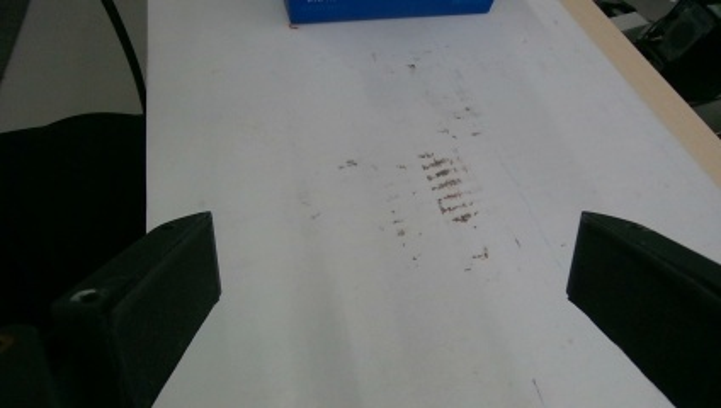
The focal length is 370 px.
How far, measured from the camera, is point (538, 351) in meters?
0.25

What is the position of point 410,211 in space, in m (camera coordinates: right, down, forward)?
(0.041, 0.007, 0.299)

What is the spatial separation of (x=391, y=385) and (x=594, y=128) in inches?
12.62

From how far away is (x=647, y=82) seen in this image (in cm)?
42.0

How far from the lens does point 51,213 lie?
37.7 centimetres

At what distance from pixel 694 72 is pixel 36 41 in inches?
89.13

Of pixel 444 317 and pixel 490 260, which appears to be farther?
pixel 490 260

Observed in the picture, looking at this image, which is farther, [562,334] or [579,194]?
[579,194]

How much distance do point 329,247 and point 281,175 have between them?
2.91 inches

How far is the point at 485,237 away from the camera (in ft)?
0.97

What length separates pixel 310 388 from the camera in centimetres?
22.7

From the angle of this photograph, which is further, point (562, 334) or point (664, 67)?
point (664, 67)

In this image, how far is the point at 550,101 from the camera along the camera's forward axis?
1.261ft

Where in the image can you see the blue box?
(391,7)

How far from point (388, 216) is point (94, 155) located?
0.35m

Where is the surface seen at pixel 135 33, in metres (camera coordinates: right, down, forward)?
(-0.786, -0.596, 1.282)

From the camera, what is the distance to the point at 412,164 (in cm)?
32.3

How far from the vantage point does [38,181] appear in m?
0.38
